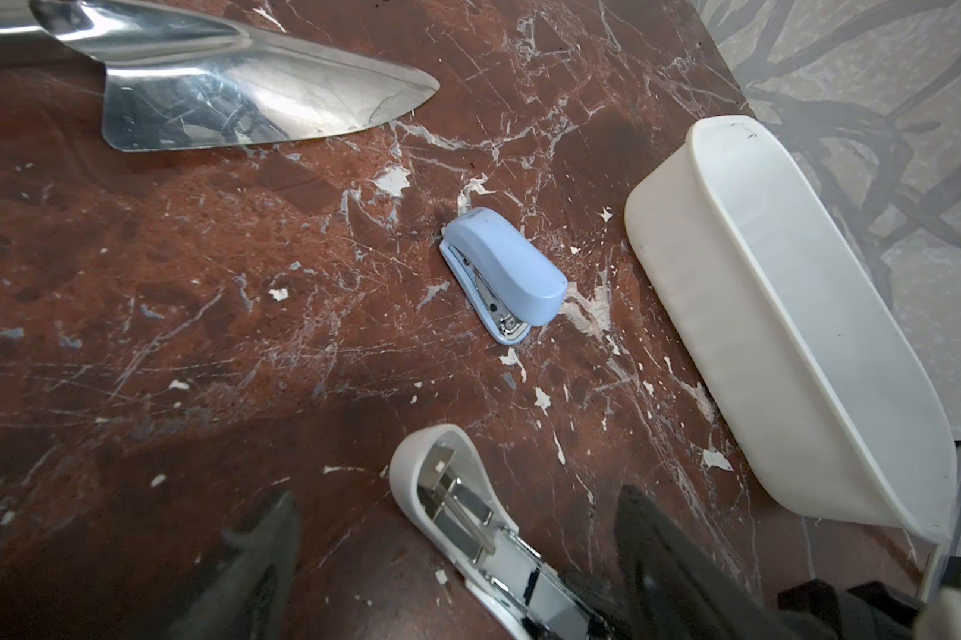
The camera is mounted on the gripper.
Operator: Looking at this image, if the gripper moves 20 centimeters forward, will the fingertips stop short of the shiny metal trowel?
Robot: no
Operator: Is the small blue stapler positioned on the right or on the left of the shiny metal trowel, as seen in the image?
Robot: right
Operator: Up or down: where is the small blue stapler in the image relative to the shiny metal trowel?
Robot: down
Operator: do the fingertips undershoot the small blue stapler when the gripper goes 20 centimeters forward?
Robot: no
